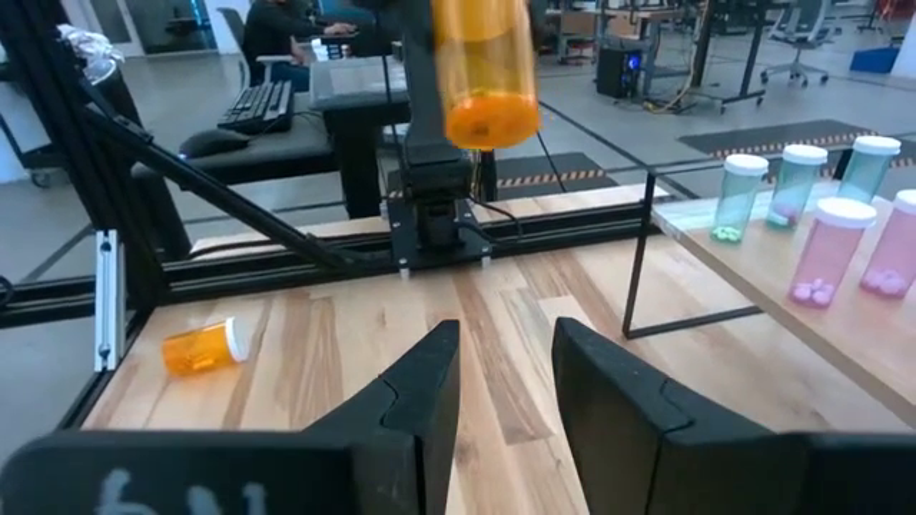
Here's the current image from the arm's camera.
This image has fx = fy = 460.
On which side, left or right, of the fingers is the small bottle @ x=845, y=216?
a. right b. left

a. right

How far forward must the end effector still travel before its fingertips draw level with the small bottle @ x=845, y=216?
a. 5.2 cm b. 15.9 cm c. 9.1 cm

b. 15.9 cm

